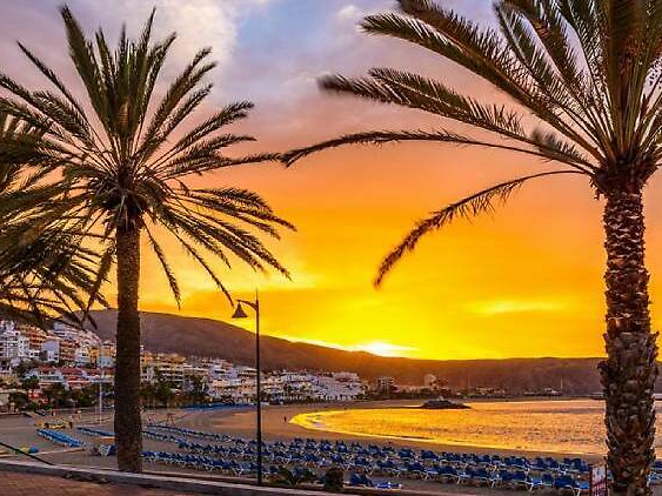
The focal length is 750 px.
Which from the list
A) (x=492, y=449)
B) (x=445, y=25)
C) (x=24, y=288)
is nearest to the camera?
(x=445, y=25)

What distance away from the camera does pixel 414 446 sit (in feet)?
156

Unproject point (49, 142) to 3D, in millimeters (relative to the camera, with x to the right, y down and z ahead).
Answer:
(-5153, -1931, 13999)

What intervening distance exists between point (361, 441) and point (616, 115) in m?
44.8

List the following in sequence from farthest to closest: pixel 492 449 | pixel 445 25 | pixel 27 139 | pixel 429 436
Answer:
pixel 429 436, pixel 492 449, pixel 27 139, pixel 445 25

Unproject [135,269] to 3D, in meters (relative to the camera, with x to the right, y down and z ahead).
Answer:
(-3.82, 0.43, 14.90)

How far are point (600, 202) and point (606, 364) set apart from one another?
2.14 metres

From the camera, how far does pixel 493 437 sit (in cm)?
6785

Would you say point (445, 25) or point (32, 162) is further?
point (32, 162)

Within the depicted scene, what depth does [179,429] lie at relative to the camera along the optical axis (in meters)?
56.2

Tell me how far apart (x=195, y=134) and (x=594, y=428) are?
7385 centimetres

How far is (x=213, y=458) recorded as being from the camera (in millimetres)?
29928

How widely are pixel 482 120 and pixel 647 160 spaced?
203 cm

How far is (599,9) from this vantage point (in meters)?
8.00

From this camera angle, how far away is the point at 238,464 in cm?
2662

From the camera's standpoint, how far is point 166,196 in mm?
14834

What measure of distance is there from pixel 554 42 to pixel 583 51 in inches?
14.0

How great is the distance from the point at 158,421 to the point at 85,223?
63819 millimetres

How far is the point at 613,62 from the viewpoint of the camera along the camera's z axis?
8133mm

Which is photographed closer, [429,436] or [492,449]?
[492,449]

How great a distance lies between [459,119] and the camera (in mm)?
9613

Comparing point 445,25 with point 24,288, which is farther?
point 24,288

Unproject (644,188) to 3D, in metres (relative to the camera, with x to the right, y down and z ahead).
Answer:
(3.82, -0.72, 9.07)
